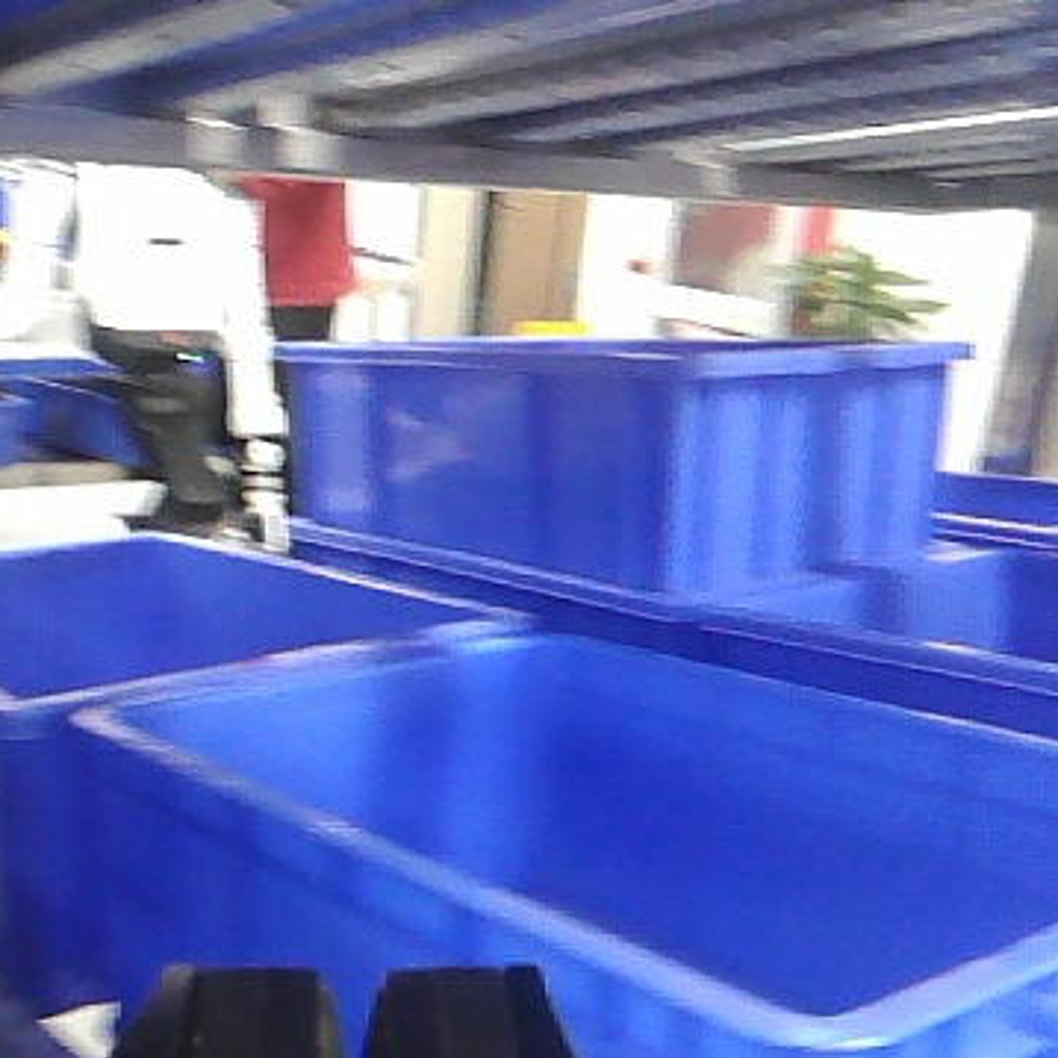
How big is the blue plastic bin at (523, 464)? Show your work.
True span ≈ 49.4 cm
Opposite edges: (297, 462), (931, 469)
Apparent span = √((931 − 297)² + (469 − 462)²) = 634 px
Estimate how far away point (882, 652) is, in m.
0.775
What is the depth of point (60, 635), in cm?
108.2
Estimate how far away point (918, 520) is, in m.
1.055
